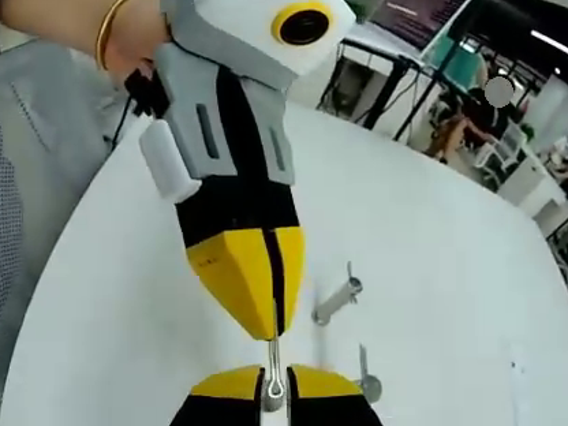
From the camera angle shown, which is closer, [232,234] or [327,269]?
[232,234]

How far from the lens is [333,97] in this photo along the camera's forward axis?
2.346 metres

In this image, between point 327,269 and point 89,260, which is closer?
point 89,260

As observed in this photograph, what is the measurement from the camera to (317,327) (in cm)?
23.9

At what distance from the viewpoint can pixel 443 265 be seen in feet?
1.192

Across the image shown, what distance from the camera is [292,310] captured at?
121 millimetres

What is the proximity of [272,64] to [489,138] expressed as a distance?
8.605 feet

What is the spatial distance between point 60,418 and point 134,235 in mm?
172

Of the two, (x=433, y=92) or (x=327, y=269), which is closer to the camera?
(x=327, y=269)

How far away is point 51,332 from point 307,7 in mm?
260

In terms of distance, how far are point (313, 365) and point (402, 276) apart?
6.50 inches

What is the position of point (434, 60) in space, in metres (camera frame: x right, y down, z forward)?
(0.975, -0.988, 1.485)

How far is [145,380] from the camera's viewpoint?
0.161m

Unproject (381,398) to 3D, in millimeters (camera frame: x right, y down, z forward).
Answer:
(91, 161, 209)

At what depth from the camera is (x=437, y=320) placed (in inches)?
11.47

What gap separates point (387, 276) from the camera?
0.310m

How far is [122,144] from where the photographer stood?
311 mm

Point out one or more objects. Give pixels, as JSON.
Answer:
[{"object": "loose cotter pin", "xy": [273, 365]}]
